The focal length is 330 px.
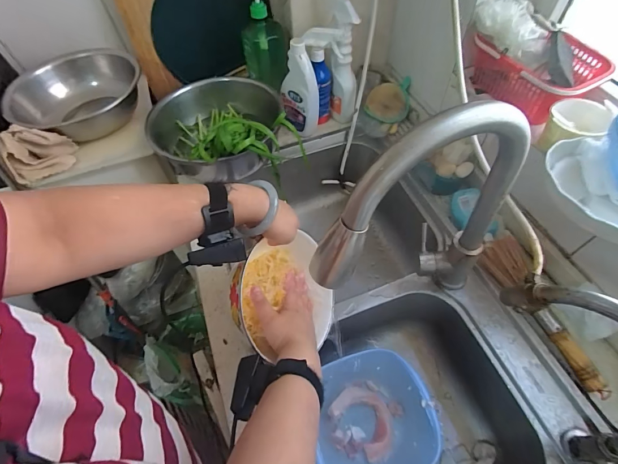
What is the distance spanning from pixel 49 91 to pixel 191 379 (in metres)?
0.823

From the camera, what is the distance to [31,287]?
307 mm

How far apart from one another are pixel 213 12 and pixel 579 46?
715 mm

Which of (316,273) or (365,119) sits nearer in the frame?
(316,273)

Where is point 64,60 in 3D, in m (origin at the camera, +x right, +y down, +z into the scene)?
(-0.567, -0.399, 0.772)

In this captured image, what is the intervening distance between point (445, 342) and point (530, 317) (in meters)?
0.177

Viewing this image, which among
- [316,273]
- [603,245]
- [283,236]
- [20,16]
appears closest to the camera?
[316,273]

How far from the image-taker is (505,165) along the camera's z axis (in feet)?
1.165

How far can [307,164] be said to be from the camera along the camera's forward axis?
0.823 m

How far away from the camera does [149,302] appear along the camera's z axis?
43.62 inches

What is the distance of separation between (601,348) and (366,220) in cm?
47.0

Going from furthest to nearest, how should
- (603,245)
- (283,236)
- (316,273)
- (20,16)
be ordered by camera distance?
(20,16) → (603,245) → (283,236) → (316,273)

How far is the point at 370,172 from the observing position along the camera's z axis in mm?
289

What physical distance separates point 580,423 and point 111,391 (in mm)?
606

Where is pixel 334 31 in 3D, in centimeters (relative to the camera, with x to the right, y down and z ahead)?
(5.2, -41.1, 68.3)

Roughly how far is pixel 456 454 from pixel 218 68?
3.227ft

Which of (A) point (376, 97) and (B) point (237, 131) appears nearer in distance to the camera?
(B) point (237, 131)

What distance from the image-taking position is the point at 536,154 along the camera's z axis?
542 millimetres

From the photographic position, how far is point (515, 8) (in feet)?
1.755

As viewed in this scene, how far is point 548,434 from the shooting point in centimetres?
47.2

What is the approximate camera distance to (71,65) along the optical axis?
2.533ft

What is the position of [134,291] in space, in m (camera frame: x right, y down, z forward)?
(-0.563, 0.191, 1.072)

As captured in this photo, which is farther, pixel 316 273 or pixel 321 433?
pixel 321 433
